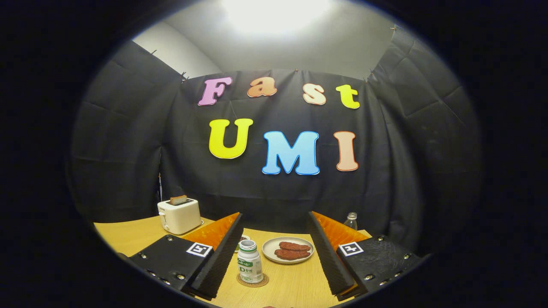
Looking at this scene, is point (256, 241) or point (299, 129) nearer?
point (256, 241)

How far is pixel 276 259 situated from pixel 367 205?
67.4 centimetres

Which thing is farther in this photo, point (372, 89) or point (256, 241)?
point (372, 89)

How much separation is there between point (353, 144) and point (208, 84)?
123.2 centimetres

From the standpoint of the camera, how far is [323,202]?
29.61 inches

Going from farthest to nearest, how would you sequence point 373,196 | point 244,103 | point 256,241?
point 244,103, point 373,196, point 256,241

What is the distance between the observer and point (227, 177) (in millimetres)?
801

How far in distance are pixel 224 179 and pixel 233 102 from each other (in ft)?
1.965

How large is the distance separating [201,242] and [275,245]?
0.529 meters

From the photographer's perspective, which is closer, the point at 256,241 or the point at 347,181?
the point at 256,241

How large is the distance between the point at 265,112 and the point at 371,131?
729 mm

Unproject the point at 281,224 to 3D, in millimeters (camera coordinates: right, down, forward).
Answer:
(31, 439, 748)

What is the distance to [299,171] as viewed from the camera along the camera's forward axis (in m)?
0.782

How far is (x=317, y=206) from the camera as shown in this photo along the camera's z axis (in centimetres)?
75.1

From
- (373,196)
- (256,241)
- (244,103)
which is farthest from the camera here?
(244,103)

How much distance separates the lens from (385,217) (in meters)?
0.659

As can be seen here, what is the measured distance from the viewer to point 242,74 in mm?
914

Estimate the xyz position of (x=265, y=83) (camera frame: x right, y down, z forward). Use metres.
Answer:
(-0.080, -0.641, 0.885)

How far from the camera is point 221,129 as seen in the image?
847mm

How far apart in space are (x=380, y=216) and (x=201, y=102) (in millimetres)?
1604

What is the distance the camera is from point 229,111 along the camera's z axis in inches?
34.14

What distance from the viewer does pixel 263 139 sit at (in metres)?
0.824

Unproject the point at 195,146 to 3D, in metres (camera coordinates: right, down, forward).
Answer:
(-0.554, -0.101, 0.838)
